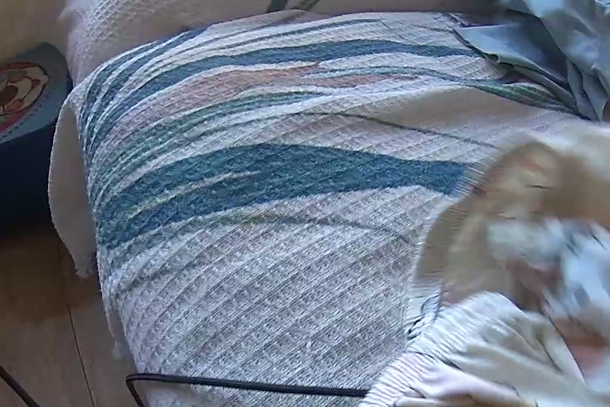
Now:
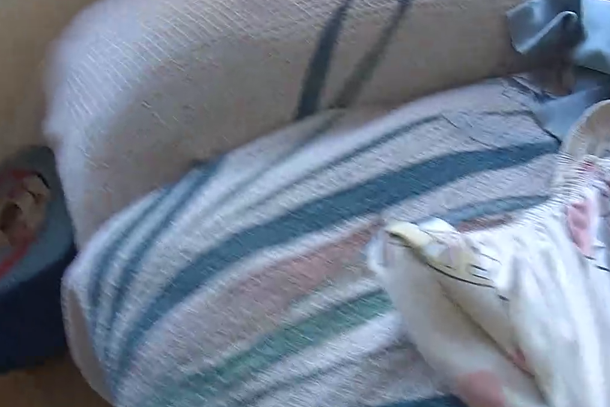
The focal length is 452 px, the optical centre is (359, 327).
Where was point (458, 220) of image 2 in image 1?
[376, 73]
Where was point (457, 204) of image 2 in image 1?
[377, 64]
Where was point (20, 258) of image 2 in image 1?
[12, 124]
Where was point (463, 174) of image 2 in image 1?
[386, 51]
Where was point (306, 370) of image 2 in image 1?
[243, 121]
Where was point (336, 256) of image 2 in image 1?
[279, 75]
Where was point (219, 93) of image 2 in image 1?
out of view
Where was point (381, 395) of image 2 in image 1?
[295, 139]
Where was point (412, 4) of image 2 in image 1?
out of view
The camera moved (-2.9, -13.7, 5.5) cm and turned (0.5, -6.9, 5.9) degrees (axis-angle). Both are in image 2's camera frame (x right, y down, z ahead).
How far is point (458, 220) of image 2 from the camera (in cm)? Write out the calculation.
Match in image 1: (376, 73)
Lens distortion: too large to triangulate
Depth by eye ≈ 26.2 cm
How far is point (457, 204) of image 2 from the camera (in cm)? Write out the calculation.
Match in image 1: (377, 64)
Lens distortion: too large to triangulate
Depth by eye ≈ 26.8 cm
